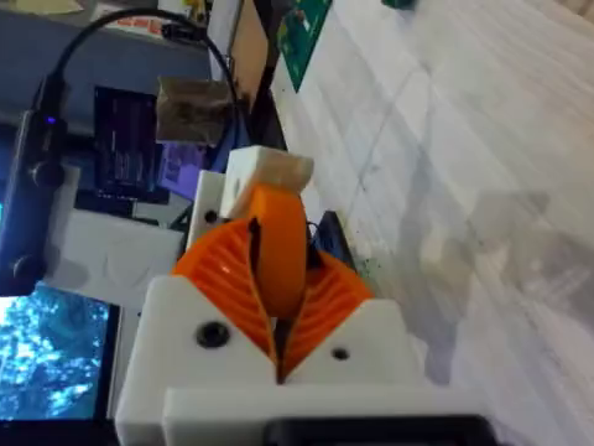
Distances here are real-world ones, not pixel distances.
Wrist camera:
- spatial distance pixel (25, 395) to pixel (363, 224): 330 cm
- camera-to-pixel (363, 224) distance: 48 cm
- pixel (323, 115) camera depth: 62 cm
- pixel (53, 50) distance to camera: 269 cm
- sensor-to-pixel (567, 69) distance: 27 cm
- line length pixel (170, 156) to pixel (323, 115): 150 cm
